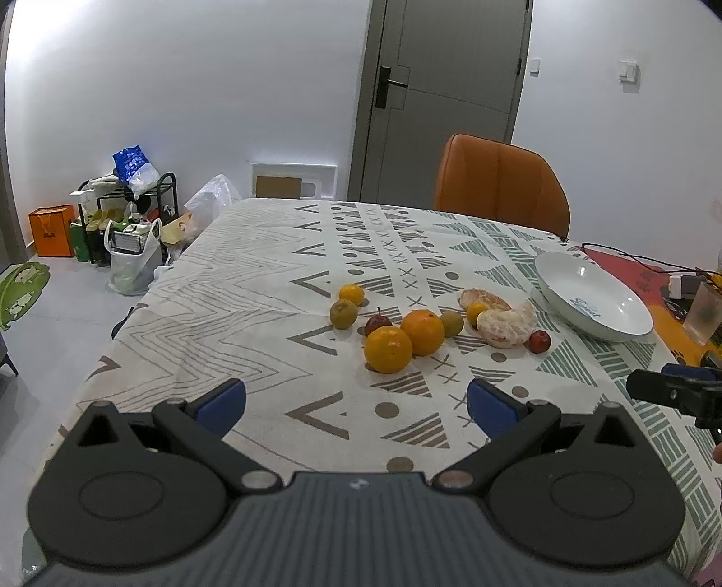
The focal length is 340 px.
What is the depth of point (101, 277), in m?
1.544
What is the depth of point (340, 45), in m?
1.329
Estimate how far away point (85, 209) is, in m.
1.470
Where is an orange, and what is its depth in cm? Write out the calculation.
Location: (422, 324)
Edge pixels: (414, 310), (435, 351)
Size in the image = √((435 − 414)² + (351 − 310)²) = 46 px
Physical size ≈ 4.1 cm
Depth = focal length × physical size / size in the image = 340 × 4.1 / 46 = 30.3 cm
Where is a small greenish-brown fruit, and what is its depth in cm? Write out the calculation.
Location: (344, 312)
Edge pixels: (332, 324), (353, 303)
Size in the image = √((353 − 332)² + (324 − 303)²) = 30 px
Physical size ≈ 2.7 cm
Depth = focal length × physical size / size in the image = 340 × 2.7 / 30 = 30.6 cm
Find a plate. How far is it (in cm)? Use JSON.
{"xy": [590, 298], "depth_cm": 42.8}
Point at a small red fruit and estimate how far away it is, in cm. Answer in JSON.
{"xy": [540, 341], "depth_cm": 31.1}
